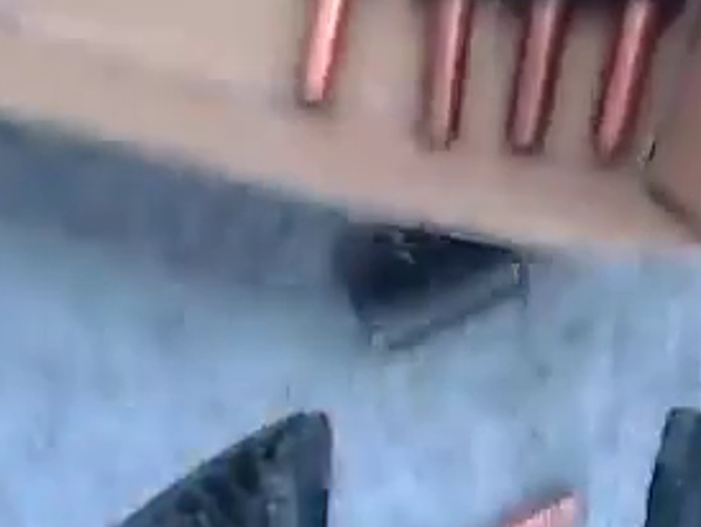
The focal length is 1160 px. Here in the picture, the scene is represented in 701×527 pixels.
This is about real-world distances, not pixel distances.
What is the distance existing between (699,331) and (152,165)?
12.1 cm

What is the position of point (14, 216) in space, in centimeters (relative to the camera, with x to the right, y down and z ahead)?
(-7.2, -1.0, 26.0)

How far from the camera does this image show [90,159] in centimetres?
25.5

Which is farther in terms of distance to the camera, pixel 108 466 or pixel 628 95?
pixel 108 466

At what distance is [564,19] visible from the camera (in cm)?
22.7

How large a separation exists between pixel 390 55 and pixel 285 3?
24 mm

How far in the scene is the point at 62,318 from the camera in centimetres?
26.2

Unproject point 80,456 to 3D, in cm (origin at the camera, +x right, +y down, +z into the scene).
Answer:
(-5.9, 4.3, 26.7)

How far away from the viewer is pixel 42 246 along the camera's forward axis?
260 mm

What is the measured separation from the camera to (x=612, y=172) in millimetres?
235

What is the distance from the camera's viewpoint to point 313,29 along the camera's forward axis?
237 mm

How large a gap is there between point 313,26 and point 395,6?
18 mm

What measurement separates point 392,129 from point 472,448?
7.1 centimetres

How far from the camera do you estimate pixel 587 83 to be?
236mm

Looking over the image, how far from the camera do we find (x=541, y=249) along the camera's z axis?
0.795 feet

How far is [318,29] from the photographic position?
0.775ft

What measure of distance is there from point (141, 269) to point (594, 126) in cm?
10.2

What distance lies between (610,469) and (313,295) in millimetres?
74

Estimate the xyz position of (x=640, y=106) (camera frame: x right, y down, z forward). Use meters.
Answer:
(0.060, -0.032, 0.235)
